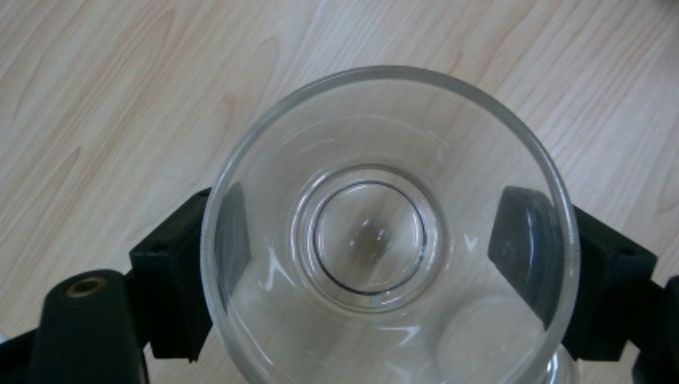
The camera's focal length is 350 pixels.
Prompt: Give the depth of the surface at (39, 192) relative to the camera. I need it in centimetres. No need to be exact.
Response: 20 centimetres

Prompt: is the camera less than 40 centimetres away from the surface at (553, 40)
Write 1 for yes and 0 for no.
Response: 1

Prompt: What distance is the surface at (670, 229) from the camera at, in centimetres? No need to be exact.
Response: 17 centimetres

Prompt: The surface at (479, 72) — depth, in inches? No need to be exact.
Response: 7 inches

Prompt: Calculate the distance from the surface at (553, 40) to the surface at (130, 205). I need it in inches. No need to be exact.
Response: 10 inches

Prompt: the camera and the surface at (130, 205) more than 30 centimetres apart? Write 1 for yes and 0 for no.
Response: 0

